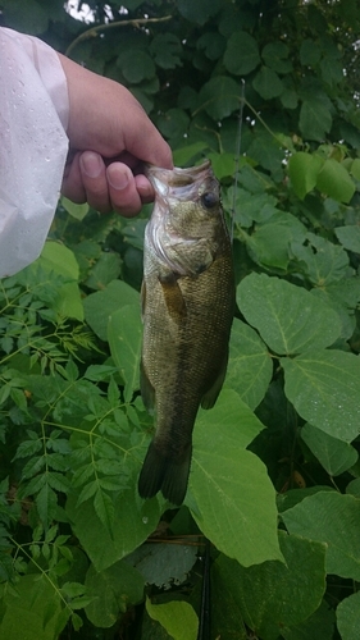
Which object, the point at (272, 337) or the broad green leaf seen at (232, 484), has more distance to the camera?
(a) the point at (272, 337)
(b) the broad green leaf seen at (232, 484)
(a)
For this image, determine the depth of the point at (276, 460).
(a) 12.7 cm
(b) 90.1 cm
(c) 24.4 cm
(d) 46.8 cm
(b)
